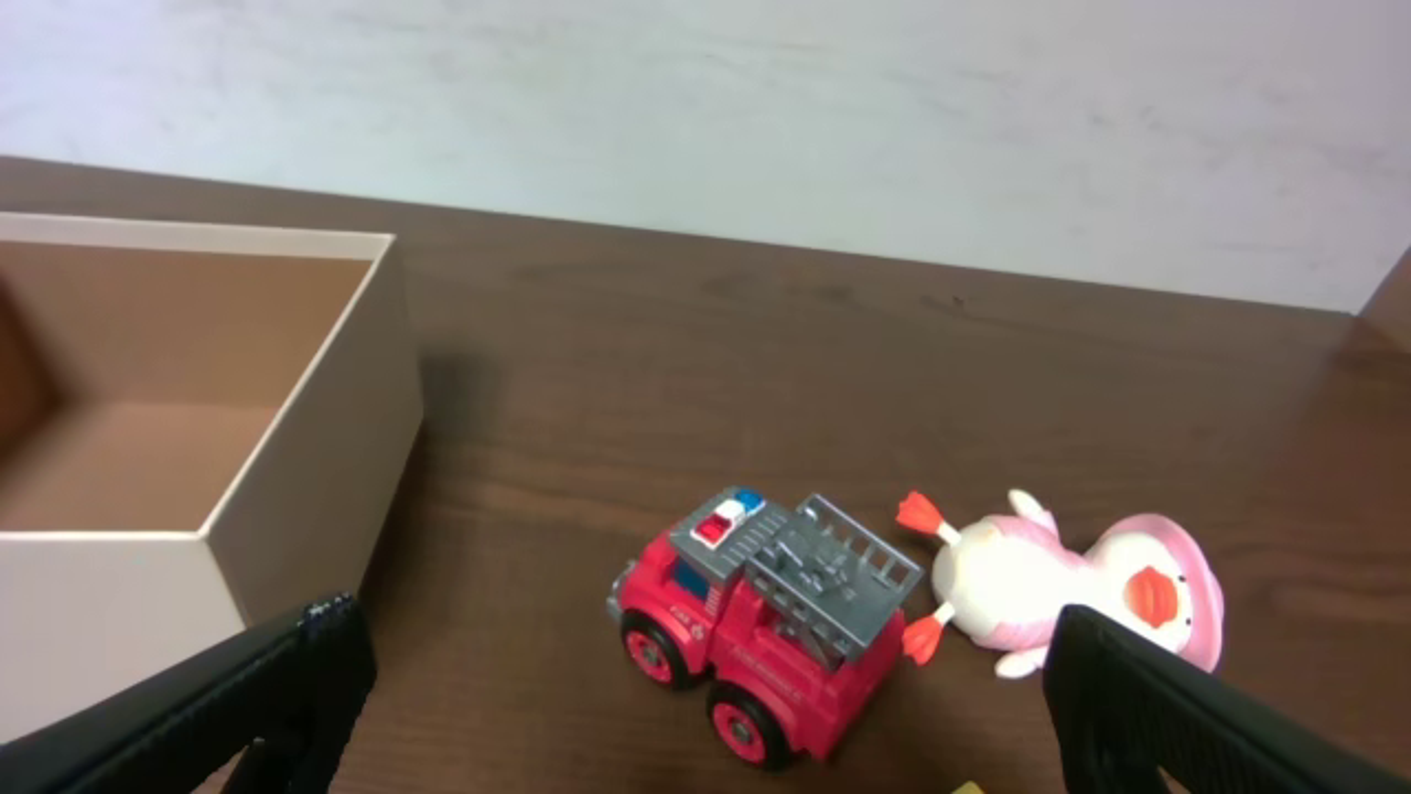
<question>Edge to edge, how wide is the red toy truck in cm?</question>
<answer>roughly 8.3 centimeters</answer>
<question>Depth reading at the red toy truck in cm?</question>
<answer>roughly 22.4 centimeters</answer>
